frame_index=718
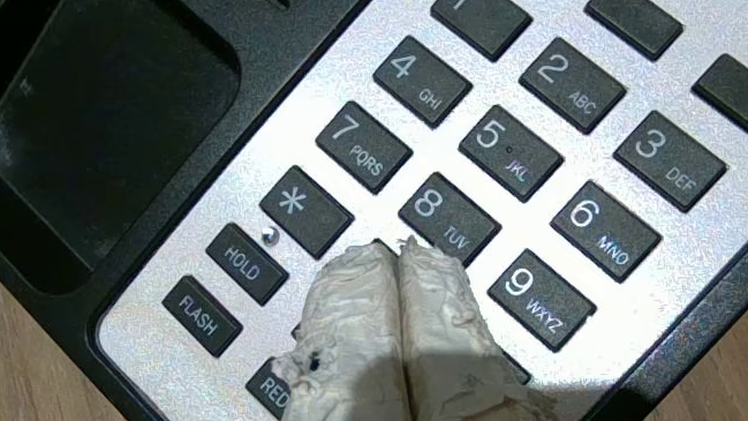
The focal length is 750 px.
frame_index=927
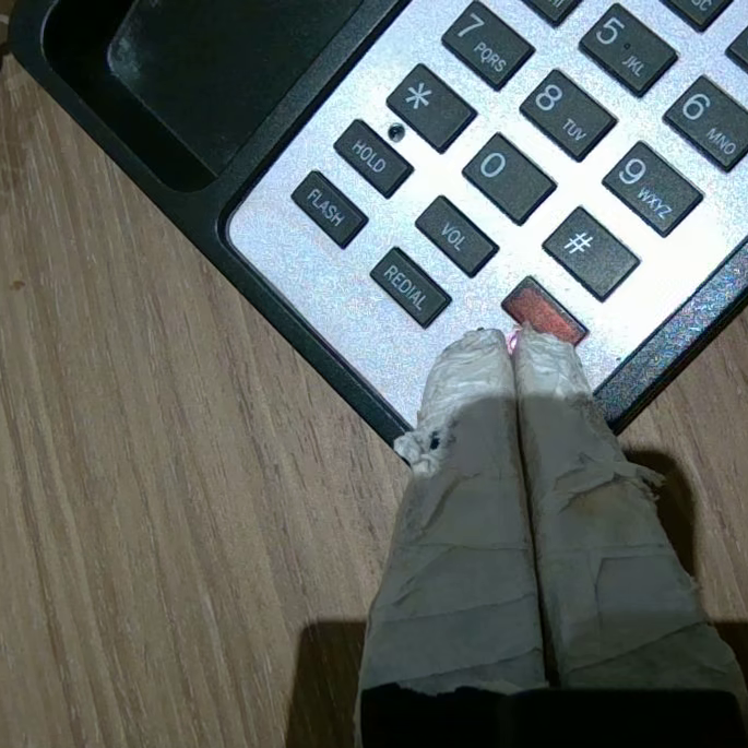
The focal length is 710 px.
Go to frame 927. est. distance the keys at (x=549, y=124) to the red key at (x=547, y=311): 3.3 cm
